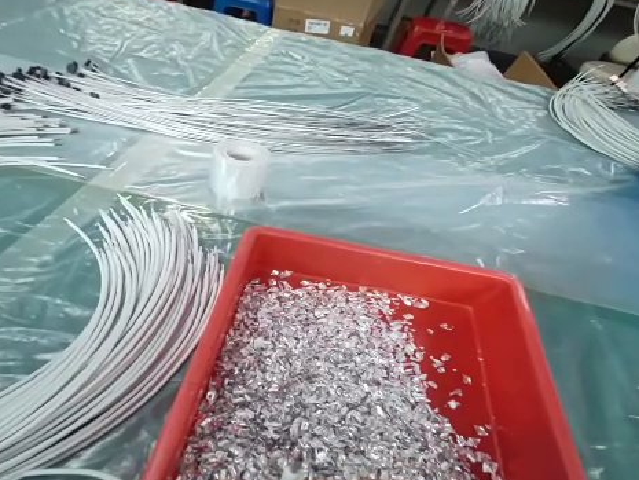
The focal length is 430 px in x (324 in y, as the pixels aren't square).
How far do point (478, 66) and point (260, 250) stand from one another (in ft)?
4.549

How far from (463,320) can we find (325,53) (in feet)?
2.518

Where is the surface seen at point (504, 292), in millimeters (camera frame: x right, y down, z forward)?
(157, 63, 391)

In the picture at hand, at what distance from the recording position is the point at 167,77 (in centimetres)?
67.6

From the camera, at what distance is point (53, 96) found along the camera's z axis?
0.540 meters

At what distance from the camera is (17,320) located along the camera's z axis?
302mm

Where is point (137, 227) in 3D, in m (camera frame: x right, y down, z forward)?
(-0.175, -0.015, 0.394)

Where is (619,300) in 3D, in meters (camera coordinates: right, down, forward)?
(0.316, 0.088, 0.493)

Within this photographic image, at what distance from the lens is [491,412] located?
340 mm

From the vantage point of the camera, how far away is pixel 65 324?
1.017ft

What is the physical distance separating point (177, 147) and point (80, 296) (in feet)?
0.981

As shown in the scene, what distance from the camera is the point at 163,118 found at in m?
0.574

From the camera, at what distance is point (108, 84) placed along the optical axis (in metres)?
0.605

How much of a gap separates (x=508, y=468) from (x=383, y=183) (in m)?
0.415

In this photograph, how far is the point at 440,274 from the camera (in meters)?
0.403

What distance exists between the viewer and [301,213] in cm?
49.1

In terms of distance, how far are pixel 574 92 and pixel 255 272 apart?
0.827m
